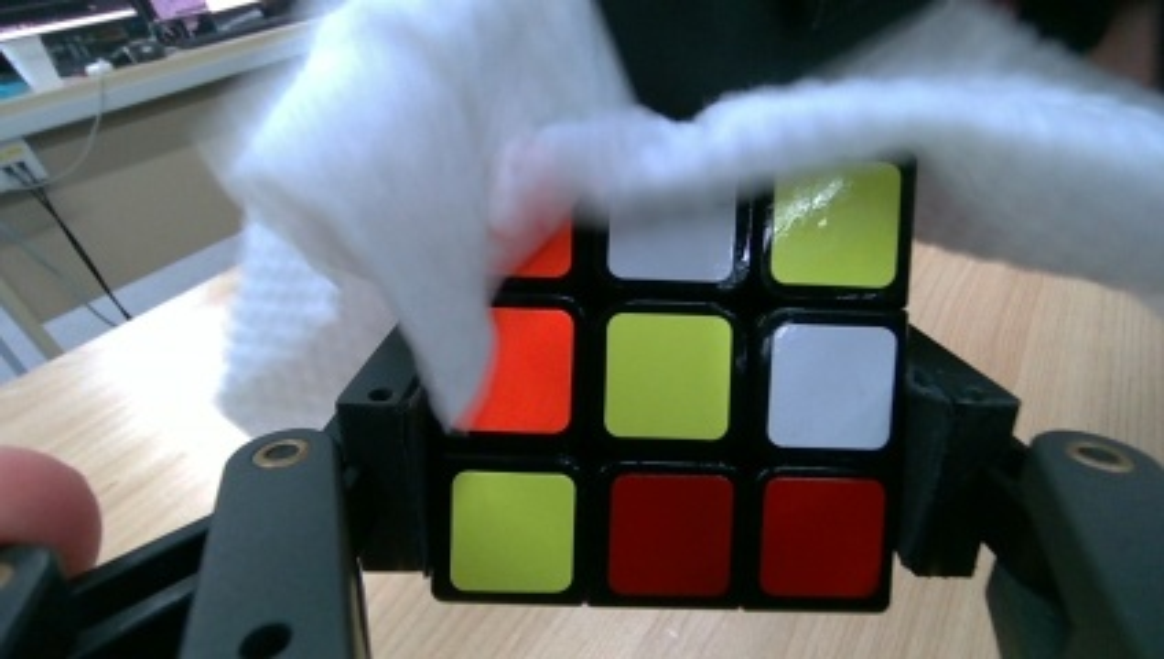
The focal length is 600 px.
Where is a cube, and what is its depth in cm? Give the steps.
Location: (671, 399)
Edge pixels: (668, 314), (668, 437)
Size in pixels = 437 - 314 = 123 px
Real size ~ 1.6 cm
Distance = focal length * real size / size in pixels = 600 * 1.6 / 123 = 7.8 cm
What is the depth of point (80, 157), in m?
1.226
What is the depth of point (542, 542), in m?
0.079
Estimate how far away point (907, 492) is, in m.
0.076
